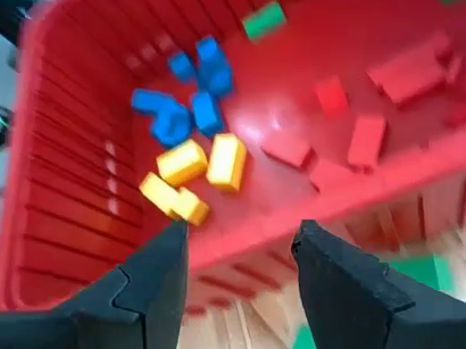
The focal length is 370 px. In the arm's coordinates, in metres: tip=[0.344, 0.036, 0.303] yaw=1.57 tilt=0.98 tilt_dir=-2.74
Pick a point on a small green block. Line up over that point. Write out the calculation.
Small green block: at (426, 268)
Spot straight below the gripper: (390, 332)
Offset right in the picture ≈ 0.043 m
Offset up in the picture ≈ 0.044 m
Picture right, in the arm's axes = (cos(yaw), sin(yaw)) = (cos(1.57), sin(1.57)) = (0.001, 1.000)
Picture up, in the arm's axes = (-sin(yaw), cos(yaw)) = (-1.000, 0.001)
Move = offset right × picture right + offset up × picture up = 0.043 × (0.001, 1.000) + 0.044 × (-1.000, 0.001) = (-0.044, 0.043) m
Target = tip + move = (0.344, 0.036) + (-0.044, 0.043) = (0.300, 0.079) m
Distance to move = √((-0.044)² + 0.043²) = 0.062 m
Already lined up (within 0.02 m)? 0.062 ≥ 0.02, so no
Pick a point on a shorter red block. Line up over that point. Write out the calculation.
Shorter red block: at (371, 126)
Spot straight below the gripper: (390, 332)
Offset right in the picture ≈ 0.026 m (measured parallel to the ground, though from here the point appears left of the landing spot)
Offset up in the picture ≈ 0.213 m
Picture right, in the arm's axes = (cos(yaw), sin(yaw)) = (cos(1.57), sin(1.57)) = (0.001, 1.000)
Picture up, in the arm's axes = (-sin(yaw), cos(yaw)) = (-1.000, 0.001)
Move = offset right × picture right + offset up × picture up = 0.026 × (0.001, 1.000) + 0.213 × (-1.000, 0.001) = (-0.213, 0.026) m
Target = tip + move = (0.344, 0.036) + (-0.213, 0.026) = (0.131, 0.062) m
Distance to move = √((-0.213)² + 0.026²) = 0.215 m
Already lined up (within 0.02 m)? 0.215 ≥ 0.02, so no
